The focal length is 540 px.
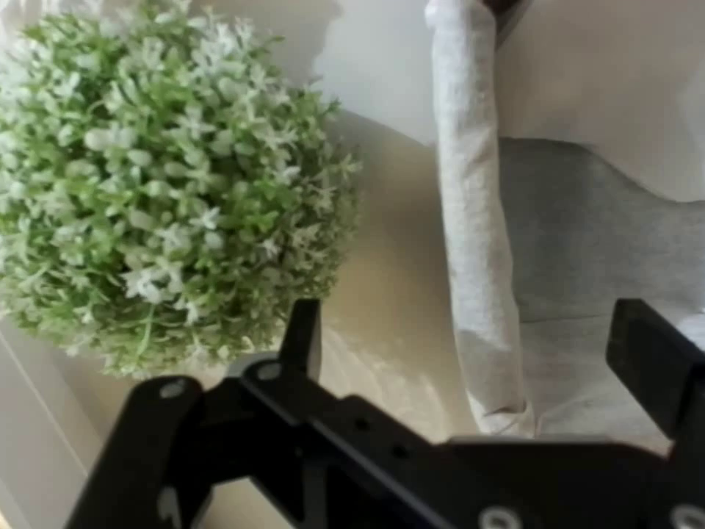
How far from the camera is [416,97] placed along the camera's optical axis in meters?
0.235

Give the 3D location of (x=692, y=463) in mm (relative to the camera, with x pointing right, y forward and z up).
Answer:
(50, 79, -30)

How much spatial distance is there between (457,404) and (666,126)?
166 millimetres

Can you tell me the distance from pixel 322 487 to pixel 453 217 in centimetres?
9.7

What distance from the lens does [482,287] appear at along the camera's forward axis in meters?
0.173

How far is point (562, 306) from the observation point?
248 millimetres

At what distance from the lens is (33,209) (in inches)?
5.53

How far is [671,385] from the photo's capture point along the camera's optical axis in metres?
0.127

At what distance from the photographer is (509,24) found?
160 millimetres

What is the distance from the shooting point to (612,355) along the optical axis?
15.7 cm

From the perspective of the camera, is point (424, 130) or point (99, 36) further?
point (424, 130)

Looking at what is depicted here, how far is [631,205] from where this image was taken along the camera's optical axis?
23.0 cm

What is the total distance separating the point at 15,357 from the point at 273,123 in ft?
0.638

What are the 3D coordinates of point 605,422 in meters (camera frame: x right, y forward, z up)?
(0.091, 0.192, -0.057)

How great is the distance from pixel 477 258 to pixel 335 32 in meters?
0.123

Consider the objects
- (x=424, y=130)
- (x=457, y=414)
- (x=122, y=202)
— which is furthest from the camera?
(x=457, y=414)

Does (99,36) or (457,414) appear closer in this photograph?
(99,36)

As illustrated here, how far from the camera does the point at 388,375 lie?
285 millimetres

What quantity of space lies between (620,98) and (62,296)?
0.191m

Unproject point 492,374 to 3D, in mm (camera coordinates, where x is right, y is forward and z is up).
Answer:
(48, 183, -37)

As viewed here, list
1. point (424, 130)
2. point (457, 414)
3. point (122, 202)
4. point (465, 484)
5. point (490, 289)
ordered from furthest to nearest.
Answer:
point (457, 414)
point (424, 130)
point (490, 289)
point (122, 202)
point (465, 484)

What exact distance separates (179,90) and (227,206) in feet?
0.105

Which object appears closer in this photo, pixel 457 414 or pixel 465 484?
pixel 465 484
